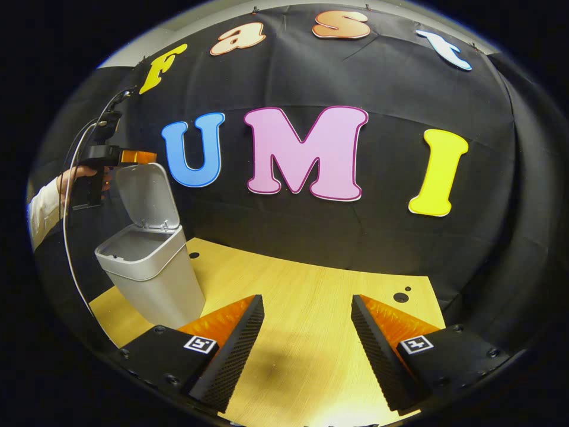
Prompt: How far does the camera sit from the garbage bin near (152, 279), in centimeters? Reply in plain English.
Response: The camera is 28.6 centimetres from the garbage bin near (152, 279).

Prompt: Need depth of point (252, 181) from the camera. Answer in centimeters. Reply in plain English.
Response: It's about 60.1 centimetres away.

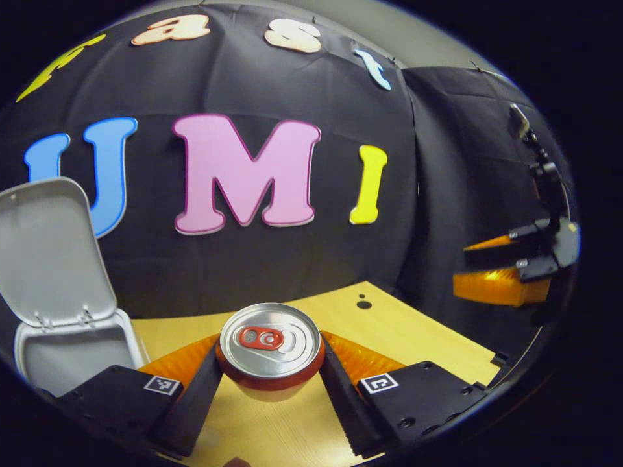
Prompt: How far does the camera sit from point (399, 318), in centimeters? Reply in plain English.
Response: The camera is 60.1 centimetres from point (399, 318).

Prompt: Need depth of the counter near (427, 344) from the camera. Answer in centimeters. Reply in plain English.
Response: It's about 46.7 centimetres away.

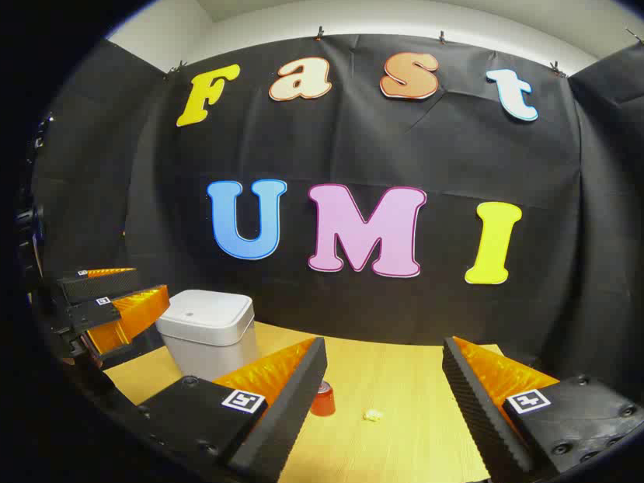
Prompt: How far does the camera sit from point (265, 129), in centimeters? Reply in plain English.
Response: The camera is 48.6 centimetres from point (265, 129).

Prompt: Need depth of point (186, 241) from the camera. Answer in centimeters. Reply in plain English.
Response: It's about 65.3 centimetres away.

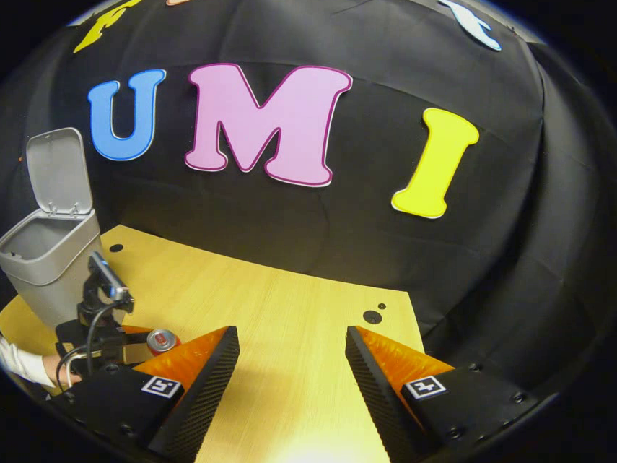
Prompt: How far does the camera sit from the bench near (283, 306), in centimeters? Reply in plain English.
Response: The camera is 57.0 centimetres from the bench near (283, 306).

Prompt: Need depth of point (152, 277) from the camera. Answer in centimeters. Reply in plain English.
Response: It's about 54.2 centimetres away.

